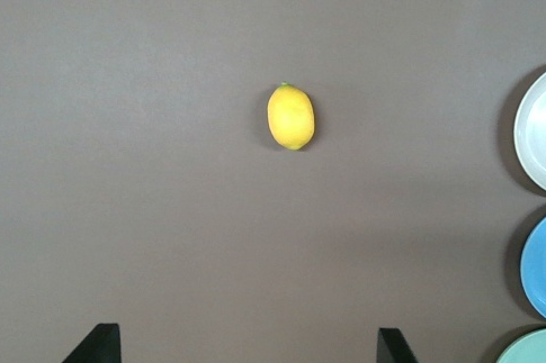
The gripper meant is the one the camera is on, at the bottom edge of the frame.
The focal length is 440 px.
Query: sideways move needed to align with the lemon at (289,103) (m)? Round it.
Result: 0.03 m to the right.
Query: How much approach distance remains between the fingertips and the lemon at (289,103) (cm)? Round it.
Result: 42 cm.
